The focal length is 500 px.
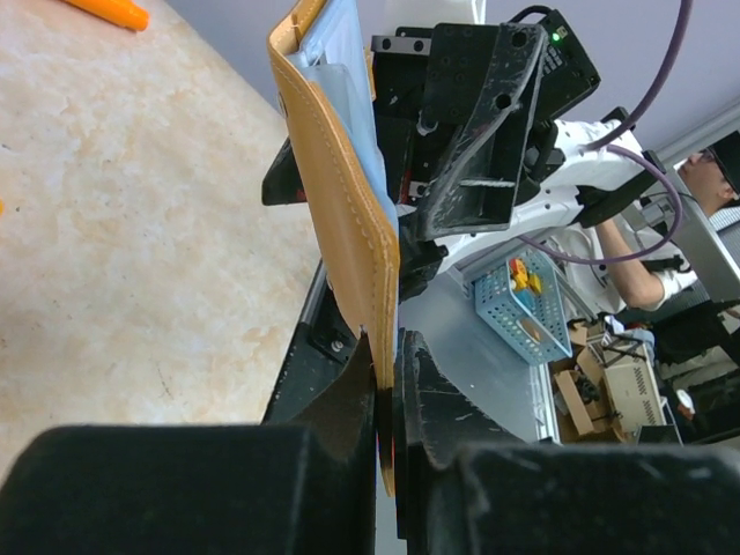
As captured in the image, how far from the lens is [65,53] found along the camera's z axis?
1.675 ft

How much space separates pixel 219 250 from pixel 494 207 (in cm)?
35.3

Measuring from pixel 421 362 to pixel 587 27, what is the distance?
733 mm

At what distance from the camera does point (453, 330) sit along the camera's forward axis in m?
0.83

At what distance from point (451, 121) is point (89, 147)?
0.37 metres

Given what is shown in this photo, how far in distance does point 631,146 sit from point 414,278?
10.86 inches

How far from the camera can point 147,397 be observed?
1.315 ft

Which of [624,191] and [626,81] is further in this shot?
[626,81]

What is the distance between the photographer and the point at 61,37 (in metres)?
0.52

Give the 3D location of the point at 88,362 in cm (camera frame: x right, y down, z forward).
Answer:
(-21.0, 6.3, 38.1)

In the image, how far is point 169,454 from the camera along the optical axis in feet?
0.12

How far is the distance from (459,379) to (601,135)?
0.42 meters

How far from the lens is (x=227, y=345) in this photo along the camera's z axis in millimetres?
482

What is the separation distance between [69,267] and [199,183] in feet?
0.63

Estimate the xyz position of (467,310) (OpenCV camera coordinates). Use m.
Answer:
(0.179, 0.060, 0.904)

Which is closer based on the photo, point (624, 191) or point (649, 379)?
point (624, 191)

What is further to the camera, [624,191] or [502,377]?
[502,377]

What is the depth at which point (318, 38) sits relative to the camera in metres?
0.14

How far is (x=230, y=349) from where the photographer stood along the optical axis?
48.2 centimetres

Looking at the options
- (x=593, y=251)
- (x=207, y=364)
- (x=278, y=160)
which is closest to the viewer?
(x=278, y=160)

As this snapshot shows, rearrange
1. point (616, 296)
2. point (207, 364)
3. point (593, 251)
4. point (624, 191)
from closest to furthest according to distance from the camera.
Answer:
point (207, 364) < point (624, 191) < point (593, 251) < point (616, 296)

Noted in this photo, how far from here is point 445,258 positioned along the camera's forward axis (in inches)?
22.44

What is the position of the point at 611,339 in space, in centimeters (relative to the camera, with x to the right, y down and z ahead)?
(151.3, 38.7, 304.9)
